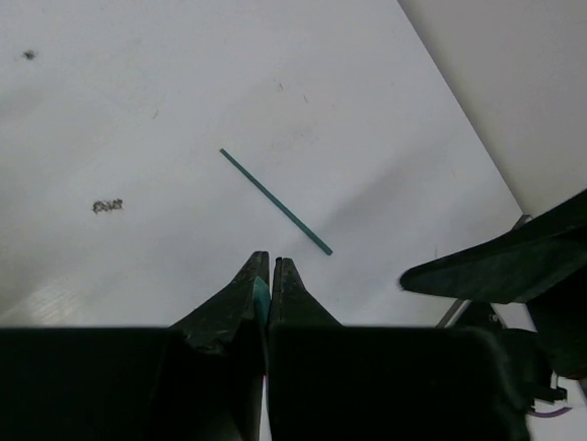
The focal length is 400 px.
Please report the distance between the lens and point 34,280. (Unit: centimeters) 36.4 centimeters
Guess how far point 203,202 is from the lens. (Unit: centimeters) 44.9 centimeters
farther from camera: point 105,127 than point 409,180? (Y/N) N
